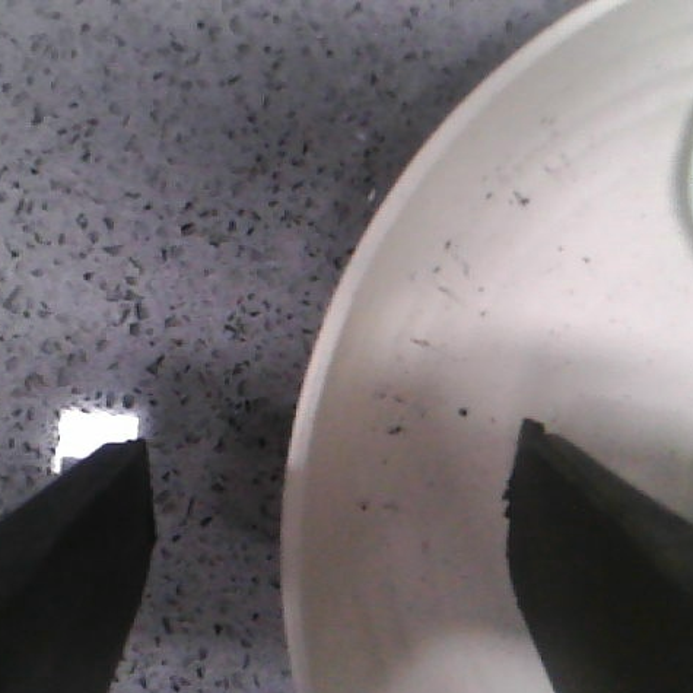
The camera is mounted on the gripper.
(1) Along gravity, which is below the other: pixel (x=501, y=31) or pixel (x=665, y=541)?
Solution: It's pixel (x=501, y=31).
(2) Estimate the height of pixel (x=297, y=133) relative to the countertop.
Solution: Its height is 0.0 cm.
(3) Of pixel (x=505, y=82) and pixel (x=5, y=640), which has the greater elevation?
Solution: Pixel (x=5, y=640) is higher.
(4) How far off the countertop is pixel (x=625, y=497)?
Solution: Its height is 4.7 cm.
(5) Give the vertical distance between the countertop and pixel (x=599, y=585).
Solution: Its height is 5.0 cm.
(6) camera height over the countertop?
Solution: The camera is at 13.8 cm.
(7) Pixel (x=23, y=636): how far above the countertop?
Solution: Its height is 6.5 cm.
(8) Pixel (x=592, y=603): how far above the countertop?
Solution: Its height is 4.8 cm.
